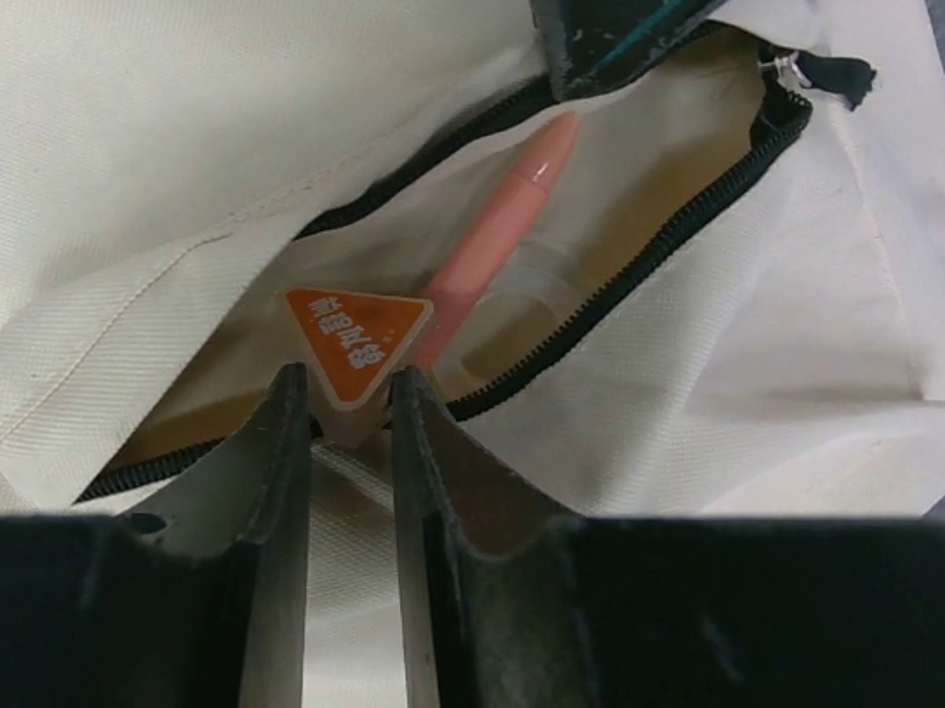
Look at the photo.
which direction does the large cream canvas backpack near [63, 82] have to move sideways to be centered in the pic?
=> right
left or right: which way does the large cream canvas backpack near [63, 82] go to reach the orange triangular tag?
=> right
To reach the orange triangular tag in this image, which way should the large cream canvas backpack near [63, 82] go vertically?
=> down
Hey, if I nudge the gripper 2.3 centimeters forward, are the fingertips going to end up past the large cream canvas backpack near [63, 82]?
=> No.
